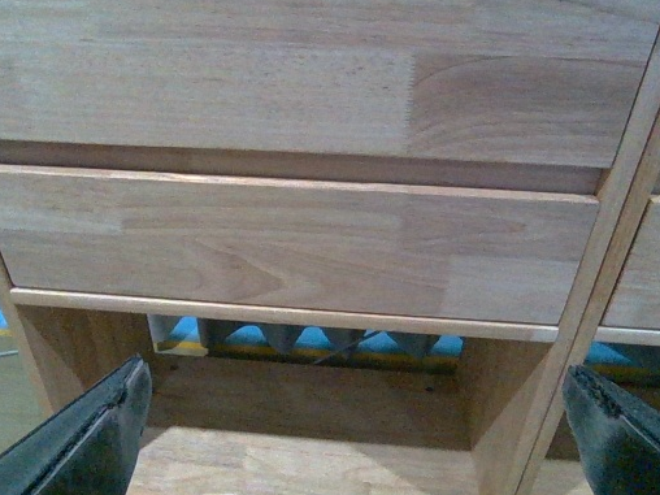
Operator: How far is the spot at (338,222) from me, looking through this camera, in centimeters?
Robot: 44.5 centimeters
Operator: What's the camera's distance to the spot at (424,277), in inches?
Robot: 18.5 inches
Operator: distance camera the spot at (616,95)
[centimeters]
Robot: 38.2 centimeters
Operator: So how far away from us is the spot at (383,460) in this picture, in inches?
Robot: 29.6 inches
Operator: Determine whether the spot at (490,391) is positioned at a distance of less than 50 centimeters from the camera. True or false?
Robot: False
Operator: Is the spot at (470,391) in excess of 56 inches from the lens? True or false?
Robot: False
